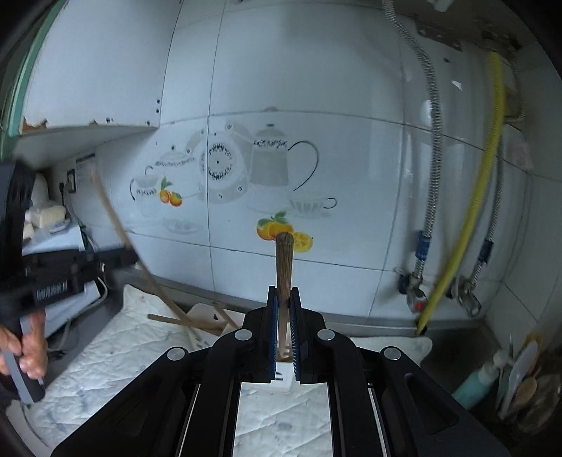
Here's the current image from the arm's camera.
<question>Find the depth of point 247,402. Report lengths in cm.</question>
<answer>30.8</answer>
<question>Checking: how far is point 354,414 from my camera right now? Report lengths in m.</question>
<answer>0.040</answer>
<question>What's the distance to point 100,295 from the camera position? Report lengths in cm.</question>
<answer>51.2</answer>
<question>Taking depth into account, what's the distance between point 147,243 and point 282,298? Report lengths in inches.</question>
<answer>18.8</answer>
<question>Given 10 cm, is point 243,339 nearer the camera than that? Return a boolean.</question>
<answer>true</answer>
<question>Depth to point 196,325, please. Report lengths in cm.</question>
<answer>31.0</answer>
